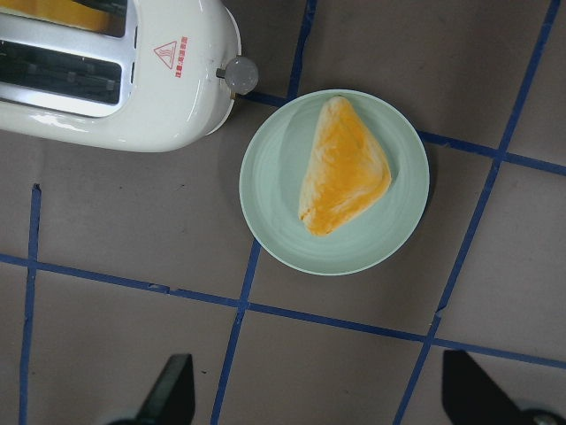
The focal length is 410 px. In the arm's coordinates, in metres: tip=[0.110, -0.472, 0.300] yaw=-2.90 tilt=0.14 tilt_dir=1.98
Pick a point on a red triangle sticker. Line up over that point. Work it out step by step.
Red triangle sticker: at (168, 54)
Going straight down, the gripper lands at: (289, 202)
Error right in the image ≈ -0.083 m
Error up in the image ≈ 0.133 m
Image right, in the arm's axes = (cos(yaw), sin(yaw)) = (cos(-2.90), sin(-2.90)) = (-0.971, -0.239)
Image up, in the arm's axes = (-sin(yaw), cos(yaw)) = (0.239, -0.971)
Move = error right * image right + error up * image up = -0.083 * (-0.971, -0.239) + 0.133 * (0.239, -0.971) = (0.112, -0.109) m
Target = tip + move = (0.110, -0.472) + (0.112, -0.109) = (0.222, -0.581) m
Distance to move = sqrt(0.112^2 + (-0.109)^2) = 0.156 m
Lined up to begin with (within 0.02 m)? 0.156 >= 0.02, so no
